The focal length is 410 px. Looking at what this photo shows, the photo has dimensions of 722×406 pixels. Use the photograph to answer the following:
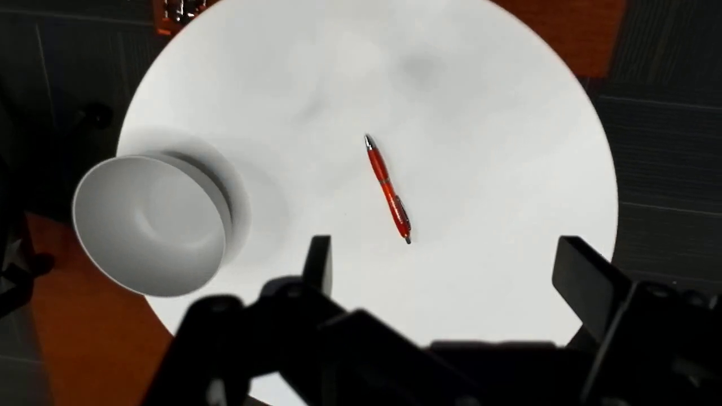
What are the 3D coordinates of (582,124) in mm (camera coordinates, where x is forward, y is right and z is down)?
(431, 227, -84)

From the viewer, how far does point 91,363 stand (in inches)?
66.29

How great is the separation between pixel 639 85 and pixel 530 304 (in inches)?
36.52

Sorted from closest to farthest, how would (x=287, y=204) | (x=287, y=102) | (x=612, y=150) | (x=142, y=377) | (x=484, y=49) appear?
(x=484, y=49) → (x=287, y=102) → (x=287, y=204) → (x=612, y=150) → (x=142, y=377)

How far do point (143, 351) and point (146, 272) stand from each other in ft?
4.507

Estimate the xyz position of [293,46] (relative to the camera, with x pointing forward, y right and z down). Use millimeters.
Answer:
(429, -73, -164)

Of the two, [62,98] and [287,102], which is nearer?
[287,102]

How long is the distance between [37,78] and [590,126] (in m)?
1.519

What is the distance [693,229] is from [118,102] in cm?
179.6

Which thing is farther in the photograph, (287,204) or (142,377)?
(142,377)

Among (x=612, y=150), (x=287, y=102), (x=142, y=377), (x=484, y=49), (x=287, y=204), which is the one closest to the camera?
(x=484, y=49)

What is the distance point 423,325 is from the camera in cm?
54.6

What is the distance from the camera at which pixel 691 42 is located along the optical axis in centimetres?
108.4

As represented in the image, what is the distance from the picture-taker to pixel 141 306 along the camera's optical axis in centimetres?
155.2

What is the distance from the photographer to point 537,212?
47.3 cm

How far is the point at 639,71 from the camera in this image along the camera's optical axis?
1.114m

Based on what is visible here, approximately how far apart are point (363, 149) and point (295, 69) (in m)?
0.111

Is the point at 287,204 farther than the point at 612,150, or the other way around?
the point at 612,150

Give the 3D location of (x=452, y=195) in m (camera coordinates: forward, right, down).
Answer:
(0.473, 0.101, -0.011)

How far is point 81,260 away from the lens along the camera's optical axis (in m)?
1.499

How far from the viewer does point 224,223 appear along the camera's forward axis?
0.459 meters

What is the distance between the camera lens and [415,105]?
438mm

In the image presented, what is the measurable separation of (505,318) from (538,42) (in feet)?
1.086
